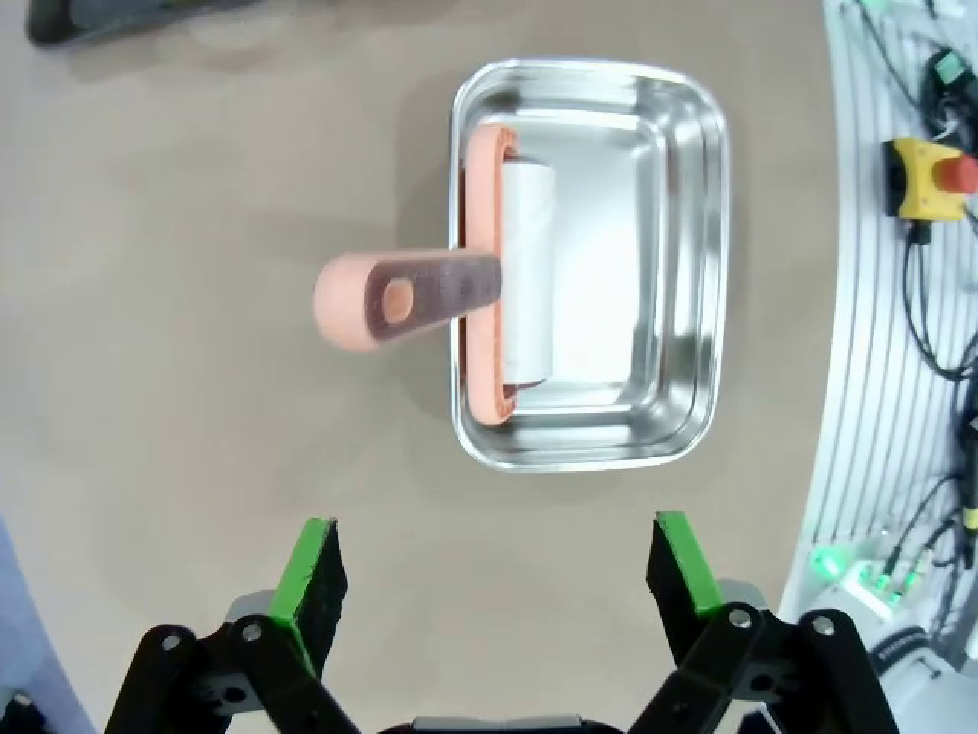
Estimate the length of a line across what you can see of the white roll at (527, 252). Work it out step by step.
True span ~ 10.1 cm
Opposite edges: (526, 384), (529, 161)
Span in pixels = sqrt((529 - 526)**2 + (384 - 161)**2) = 223 px
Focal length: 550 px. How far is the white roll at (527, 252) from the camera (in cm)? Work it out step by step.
Distance from the camera = focal length * true span / span in pixels = 550 * 10.1 / 223 = 24.9 cm
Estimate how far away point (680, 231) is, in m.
0.27
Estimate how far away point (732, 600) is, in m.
0.10
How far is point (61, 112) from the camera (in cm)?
24.1
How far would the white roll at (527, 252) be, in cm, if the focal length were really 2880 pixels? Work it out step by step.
Distance from the camera = focal length * true span / span in pixels = 2880 * 10.1 / 223 = 130.4 cm
